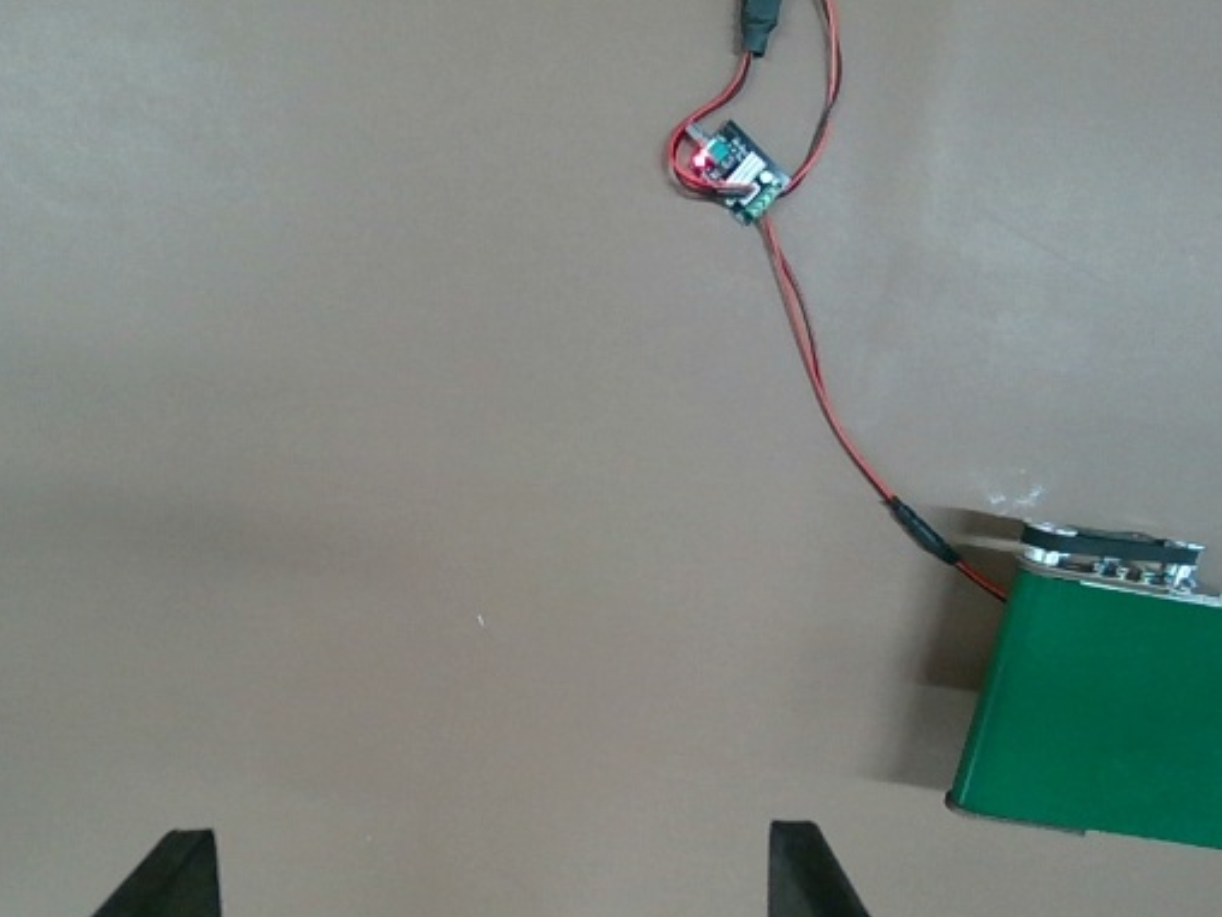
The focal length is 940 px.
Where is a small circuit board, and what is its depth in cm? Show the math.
Position in the image: (730, 160)
Endpoints: (706, 142), (769, 205)
Size in the image = √((769 - 706)² + (205 - 142)²) = 89 px
Physical size ≈ 5.0 cm
Depth = focal length × physical size / size in the image = 940 × 5.0 / 89 = 52.8 cm
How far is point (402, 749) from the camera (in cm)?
60.6
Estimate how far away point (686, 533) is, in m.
0.579
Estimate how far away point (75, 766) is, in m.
0.604
